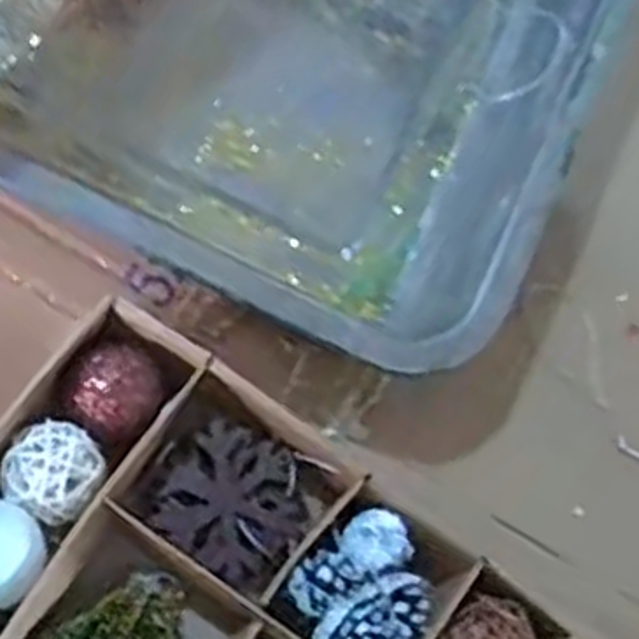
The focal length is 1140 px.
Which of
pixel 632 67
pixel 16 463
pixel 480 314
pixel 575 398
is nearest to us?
pixel 16 463

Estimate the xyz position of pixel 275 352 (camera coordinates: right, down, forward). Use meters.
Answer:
(-0.018, 0.014, 0.458)

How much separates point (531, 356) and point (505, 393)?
0.063 ft

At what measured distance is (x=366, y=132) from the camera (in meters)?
0.494

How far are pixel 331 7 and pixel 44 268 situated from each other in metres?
0.167

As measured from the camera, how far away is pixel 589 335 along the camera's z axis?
48.8 centimetres

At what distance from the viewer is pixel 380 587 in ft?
1.317

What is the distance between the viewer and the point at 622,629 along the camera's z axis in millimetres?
454

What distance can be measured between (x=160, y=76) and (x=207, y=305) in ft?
0.326

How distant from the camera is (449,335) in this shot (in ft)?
1.407

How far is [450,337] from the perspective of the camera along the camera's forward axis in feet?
1.403

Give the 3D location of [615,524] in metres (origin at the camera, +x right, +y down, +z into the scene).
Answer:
(0.115, 0.081, 0.465)

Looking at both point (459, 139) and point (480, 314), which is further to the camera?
point (459, 139)

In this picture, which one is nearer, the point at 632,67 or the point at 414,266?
the point at 414,266

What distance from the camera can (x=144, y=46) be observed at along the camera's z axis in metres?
0.482

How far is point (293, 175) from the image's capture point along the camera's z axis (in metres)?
0.481

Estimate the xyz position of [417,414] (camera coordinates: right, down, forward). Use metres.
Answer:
(0.038, 0.038, 0.465)

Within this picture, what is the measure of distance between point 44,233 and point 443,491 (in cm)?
18.8

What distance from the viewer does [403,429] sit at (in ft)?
1.513

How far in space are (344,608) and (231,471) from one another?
65 millimetres

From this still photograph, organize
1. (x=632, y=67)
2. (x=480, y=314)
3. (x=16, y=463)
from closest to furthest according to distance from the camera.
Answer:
(x=16, y=463)
(x=480, y=314)
(x=632, y=67)

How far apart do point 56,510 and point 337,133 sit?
0.200 metres

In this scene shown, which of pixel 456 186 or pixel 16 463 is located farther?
pixel 456 186
